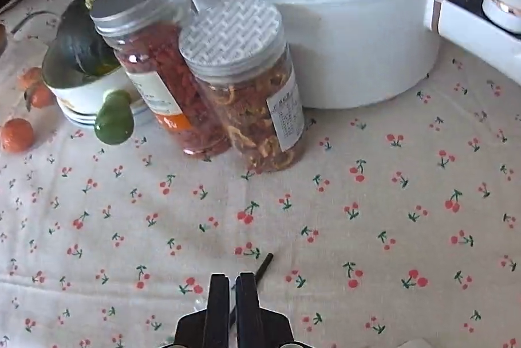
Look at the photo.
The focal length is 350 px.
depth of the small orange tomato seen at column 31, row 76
33.8 cm
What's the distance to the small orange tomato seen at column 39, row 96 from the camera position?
36.7 cm
